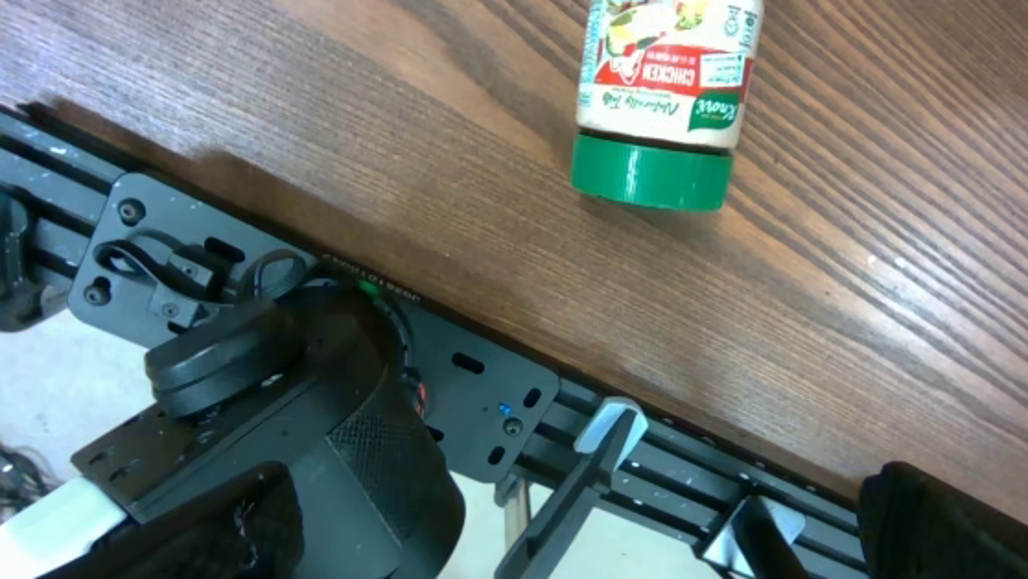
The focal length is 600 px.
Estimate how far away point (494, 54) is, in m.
0.26
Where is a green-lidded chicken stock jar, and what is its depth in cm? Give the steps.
Pixel: (675, 15)
Endpoints: (580, 74), (744, 97)
Size in pixels = √((744 − 580)² + (97 − 74)²) = 166 px
True size ≈ 6.2 cm
Depth = focal length × true size / size in pixels = 600 × 6.2 / 166 = 22.4 cm
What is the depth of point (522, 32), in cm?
26.1
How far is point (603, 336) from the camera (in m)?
0.31
